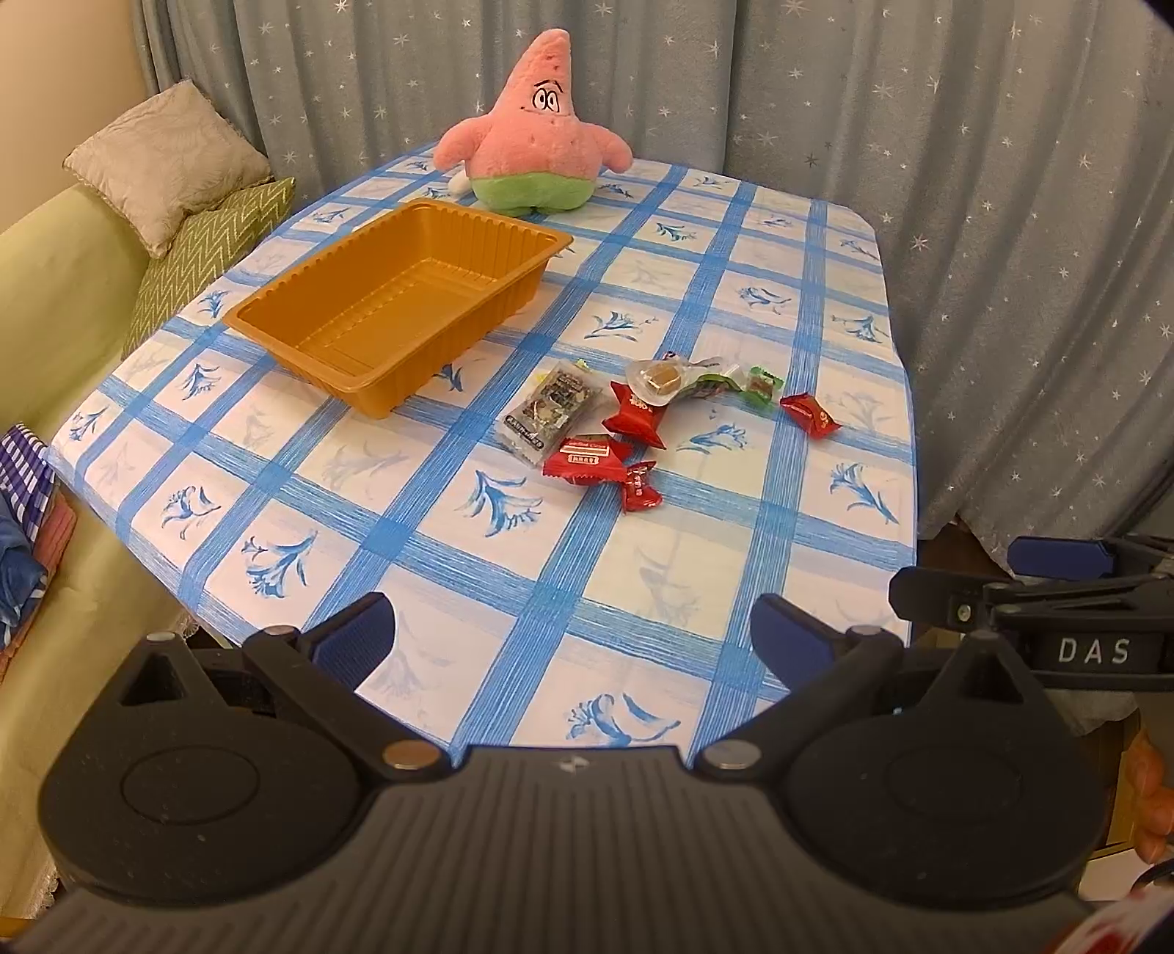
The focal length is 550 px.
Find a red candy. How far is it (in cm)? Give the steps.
Pixel: (642, 494)
Opposite edges: (633, 465), (643, 508)
Size in pixels = √((643 − 633)² + (508 − 465)²) = 44 px
Real size ≈ 2.9 cm
Depth = focal length × real size ÷ size in pixels = 550 × 2.9 ÷ 44 = 36.2 cm
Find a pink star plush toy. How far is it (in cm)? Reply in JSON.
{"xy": [527, 153], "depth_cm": 55.6}
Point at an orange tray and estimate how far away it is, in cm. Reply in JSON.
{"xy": [397, 299], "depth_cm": 52.5}
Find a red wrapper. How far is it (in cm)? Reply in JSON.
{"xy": [805, 409], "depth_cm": 40.2}
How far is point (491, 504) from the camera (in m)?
0.36
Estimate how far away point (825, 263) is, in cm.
59.1
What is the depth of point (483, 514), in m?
0.36
